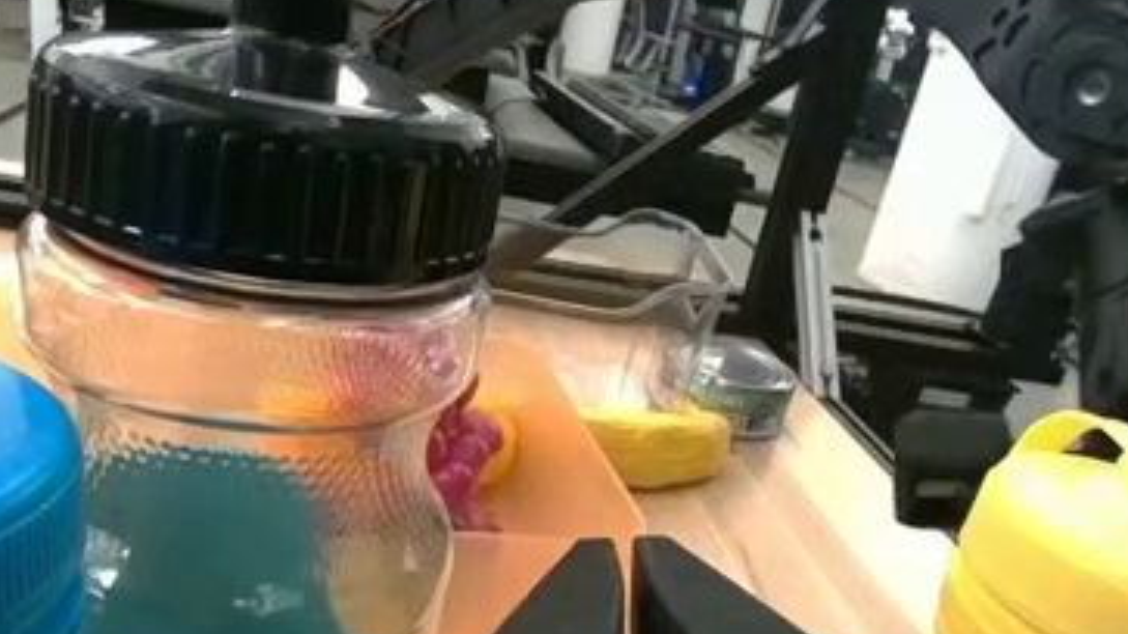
the black lid near (240, 153) measured length = 6.3 centimetres
